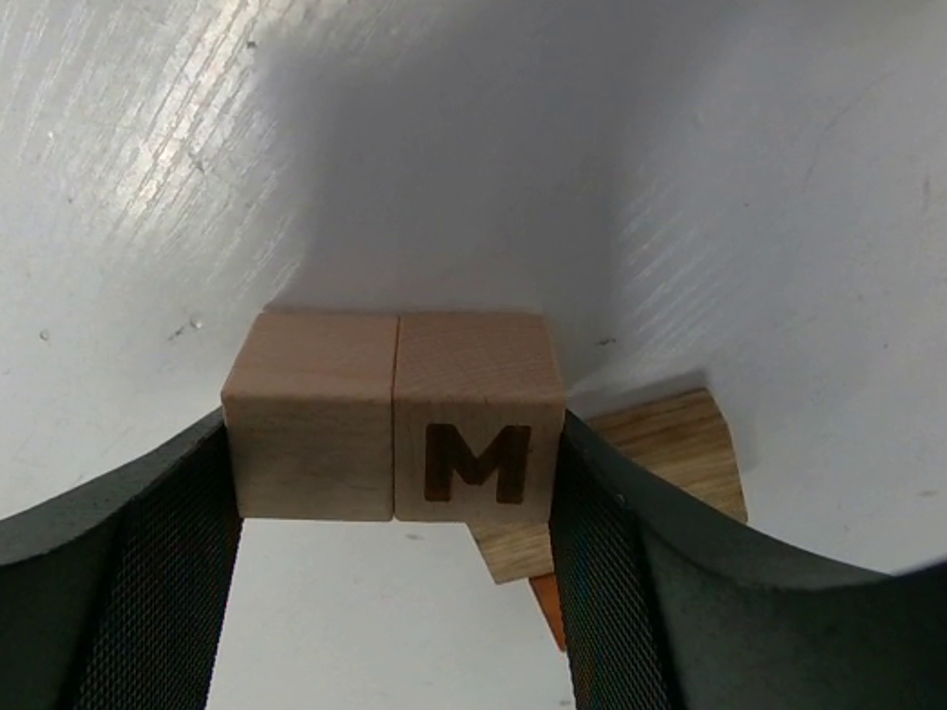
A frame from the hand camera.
Question: How much distance separates the camera from the pale tan board seen at column 678, row 437?
Answer: ~0.147 m

Question: gripper aperture needed for the light wood block seen at column 308, row 386?
Answer: ~0.029 m

